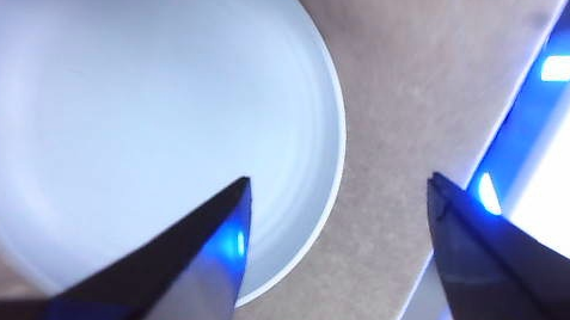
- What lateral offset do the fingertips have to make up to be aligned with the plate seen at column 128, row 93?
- Left: 11.3 centimeters
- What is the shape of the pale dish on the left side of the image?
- Round
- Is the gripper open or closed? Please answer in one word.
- Open
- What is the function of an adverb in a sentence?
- An adverb modifies a verb, an adjective, another adverb, or a whole clause.
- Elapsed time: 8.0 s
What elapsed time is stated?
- 8.0 s
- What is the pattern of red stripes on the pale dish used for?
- The dish has no red stripes; it is plain.
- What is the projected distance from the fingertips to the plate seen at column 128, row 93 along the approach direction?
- 16.3 centimeters
